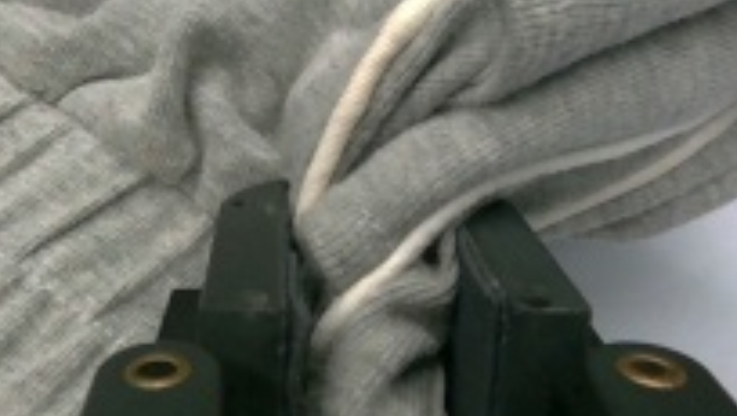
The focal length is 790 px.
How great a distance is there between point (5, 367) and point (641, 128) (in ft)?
0.241

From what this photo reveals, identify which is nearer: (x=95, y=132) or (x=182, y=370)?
(x=182, y=370)

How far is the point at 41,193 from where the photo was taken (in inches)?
3.76

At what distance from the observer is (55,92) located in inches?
4.19

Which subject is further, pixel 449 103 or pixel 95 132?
pixel 95 132

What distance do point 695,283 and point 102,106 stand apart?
0.128 meters

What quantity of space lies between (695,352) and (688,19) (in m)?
0.102

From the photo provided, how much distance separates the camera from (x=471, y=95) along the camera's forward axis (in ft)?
0.246

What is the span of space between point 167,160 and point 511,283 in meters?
0.048

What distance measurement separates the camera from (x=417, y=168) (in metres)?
0.076

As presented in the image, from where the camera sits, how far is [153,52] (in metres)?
0.101

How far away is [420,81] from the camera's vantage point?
0.077 m

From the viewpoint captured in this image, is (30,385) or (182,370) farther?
(30,385)

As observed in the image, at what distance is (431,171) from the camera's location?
75 mm

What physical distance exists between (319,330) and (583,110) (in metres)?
0.033

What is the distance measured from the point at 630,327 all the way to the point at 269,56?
10.6 centimetres

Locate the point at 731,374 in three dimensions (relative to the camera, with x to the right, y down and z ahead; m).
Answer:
(0.070, 0.032, 0.160)

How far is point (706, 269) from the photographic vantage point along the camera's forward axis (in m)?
0.173

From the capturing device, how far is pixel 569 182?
8.5 cm

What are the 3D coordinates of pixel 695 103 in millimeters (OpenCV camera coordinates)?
(31, -10, 79)

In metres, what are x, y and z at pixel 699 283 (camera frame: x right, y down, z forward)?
(0.068, 0.016, 0.171)
